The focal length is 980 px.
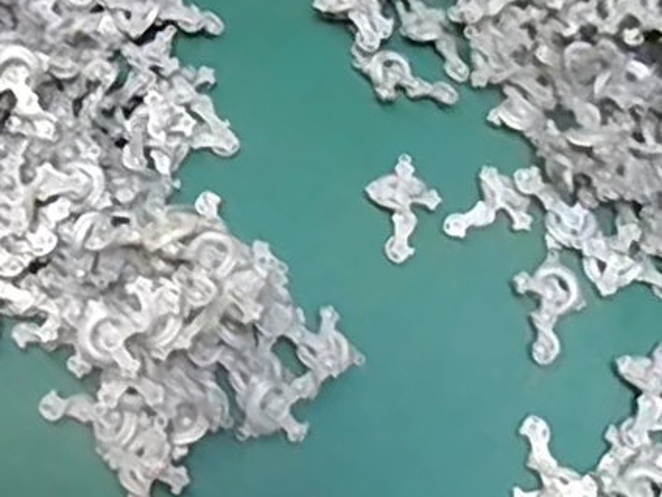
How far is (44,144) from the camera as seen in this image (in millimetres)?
416

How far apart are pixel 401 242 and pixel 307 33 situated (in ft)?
0.409

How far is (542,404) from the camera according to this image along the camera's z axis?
1.397 feet

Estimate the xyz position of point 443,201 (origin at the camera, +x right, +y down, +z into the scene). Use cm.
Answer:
(5.2, -2.2, 46.2)

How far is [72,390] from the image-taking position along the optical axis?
1.334 feet

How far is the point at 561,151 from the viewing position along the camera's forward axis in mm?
453

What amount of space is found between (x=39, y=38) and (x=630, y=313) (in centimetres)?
30.3

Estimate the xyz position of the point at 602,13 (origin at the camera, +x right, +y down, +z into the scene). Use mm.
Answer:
(126, -110, 467)

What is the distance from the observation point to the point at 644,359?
1.439 ft

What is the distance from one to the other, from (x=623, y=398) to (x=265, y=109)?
20.9 centimetres

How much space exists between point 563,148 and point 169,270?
18.9 cm

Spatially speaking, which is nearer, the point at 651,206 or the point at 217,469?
the point at 217,469

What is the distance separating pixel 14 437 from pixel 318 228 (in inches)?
6.42

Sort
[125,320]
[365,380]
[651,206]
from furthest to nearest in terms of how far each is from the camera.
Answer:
[651,206], [365,380], [125,320]

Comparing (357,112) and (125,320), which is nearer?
(125,320)

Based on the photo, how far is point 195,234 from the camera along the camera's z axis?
1.292 feet

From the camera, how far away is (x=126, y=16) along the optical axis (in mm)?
476

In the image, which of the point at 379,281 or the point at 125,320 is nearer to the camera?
the point at 125,320

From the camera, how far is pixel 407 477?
0.410 m

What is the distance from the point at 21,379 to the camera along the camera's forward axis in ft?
1.347

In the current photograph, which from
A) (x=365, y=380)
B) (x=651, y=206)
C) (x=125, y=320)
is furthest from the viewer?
(x=651, y=206)

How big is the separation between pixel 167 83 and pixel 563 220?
0.649ft

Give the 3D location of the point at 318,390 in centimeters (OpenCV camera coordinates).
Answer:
(-0.6, 6.0, 41.8)
